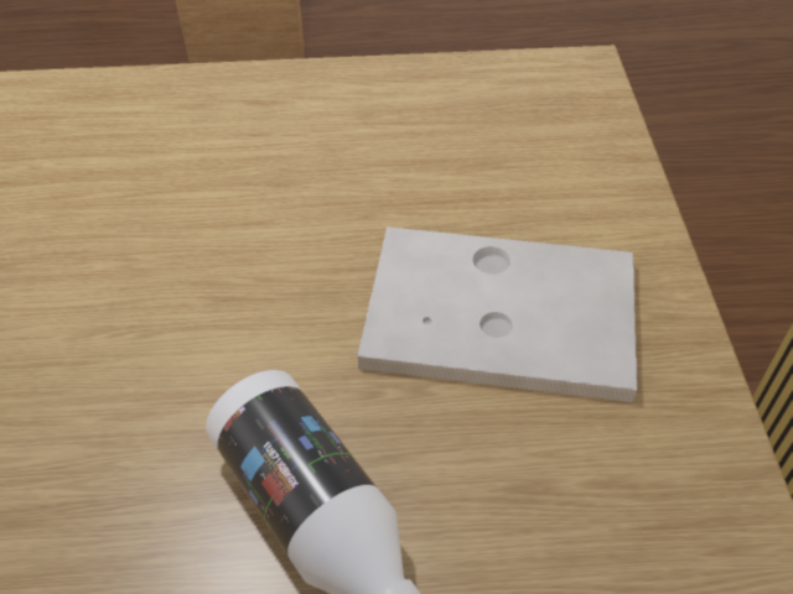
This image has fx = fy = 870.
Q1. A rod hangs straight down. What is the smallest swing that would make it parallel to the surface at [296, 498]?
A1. 62°

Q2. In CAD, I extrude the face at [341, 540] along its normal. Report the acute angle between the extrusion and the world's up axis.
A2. 34°

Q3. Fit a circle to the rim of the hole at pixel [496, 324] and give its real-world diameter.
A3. 2.3 centimetres

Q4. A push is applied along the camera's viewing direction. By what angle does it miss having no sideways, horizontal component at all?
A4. 40°

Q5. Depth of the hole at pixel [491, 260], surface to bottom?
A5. 0.9 centimetres

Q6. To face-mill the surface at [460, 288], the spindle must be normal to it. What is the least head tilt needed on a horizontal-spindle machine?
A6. 90°

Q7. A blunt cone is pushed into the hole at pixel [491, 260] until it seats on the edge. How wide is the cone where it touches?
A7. 2.8 centimetres

